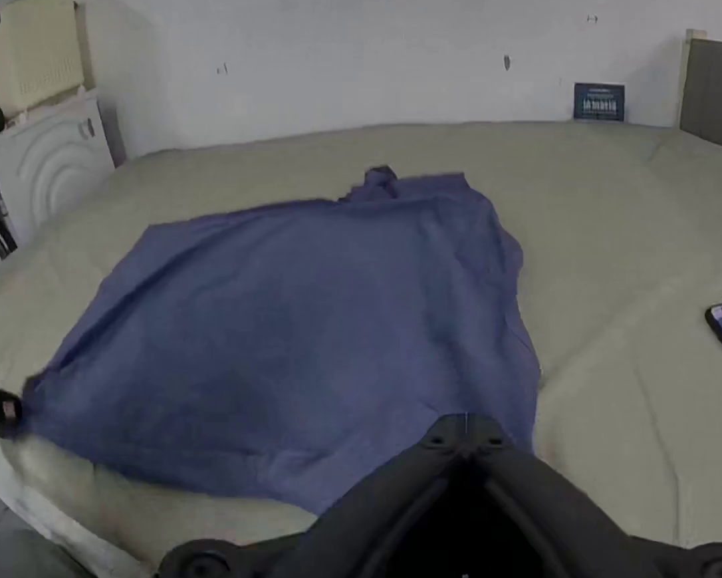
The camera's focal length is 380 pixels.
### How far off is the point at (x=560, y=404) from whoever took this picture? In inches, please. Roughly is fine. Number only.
11

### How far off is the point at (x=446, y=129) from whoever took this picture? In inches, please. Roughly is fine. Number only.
39

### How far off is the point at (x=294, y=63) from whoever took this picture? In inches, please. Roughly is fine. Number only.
43

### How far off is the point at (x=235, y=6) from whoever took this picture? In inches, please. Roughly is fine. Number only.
40

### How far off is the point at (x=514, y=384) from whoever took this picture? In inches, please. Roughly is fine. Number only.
11

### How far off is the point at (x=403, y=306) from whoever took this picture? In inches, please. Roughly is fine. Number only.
16

